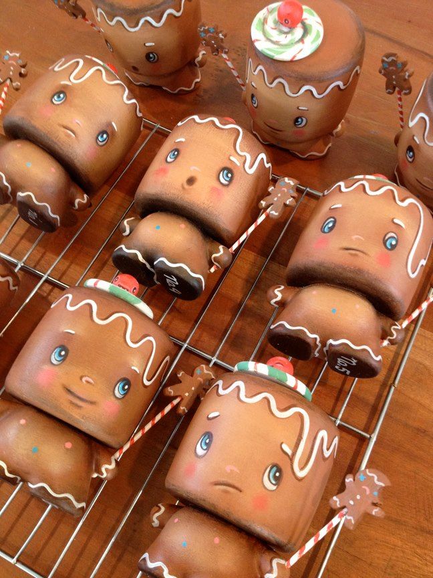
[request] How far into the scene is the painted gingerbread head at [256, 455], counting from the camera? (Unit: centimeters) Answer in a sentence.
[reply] The painted gingerbread head at [256, 455] appears at a camera distance of 51.9 centimeters.
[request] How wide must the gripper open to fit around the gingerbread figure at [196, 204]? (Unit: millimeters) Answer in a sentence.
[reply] The breadth of the gingerbread figure at [196, 204] is about 77 millimeters.
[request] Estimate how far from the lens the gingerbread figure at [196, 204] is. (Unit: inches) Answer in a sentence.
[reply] Relative to the camera, the gingerbread figure at [196, 204] sits at a depth of 23.2 inches.
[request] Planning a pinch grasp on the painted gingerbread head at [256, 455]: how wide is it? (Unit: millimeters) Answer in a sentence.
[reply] From the image, the width of the painted gingerbread head at [256, 455] is estimated at 101 millimeters.
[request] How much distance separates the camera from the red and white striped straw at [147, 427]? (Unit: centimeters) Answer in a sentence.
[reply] The range from the camera to the red and white striped straw at [147, 427] is 57.3 centimeters.
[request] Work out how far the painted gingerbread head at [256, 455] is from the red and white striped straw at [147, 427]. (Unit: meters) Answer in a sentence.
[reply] The red and white striped straw at [147, 427] lies at a distance from the painted gingerbread head at [256, 455] of about 0.089 meters.
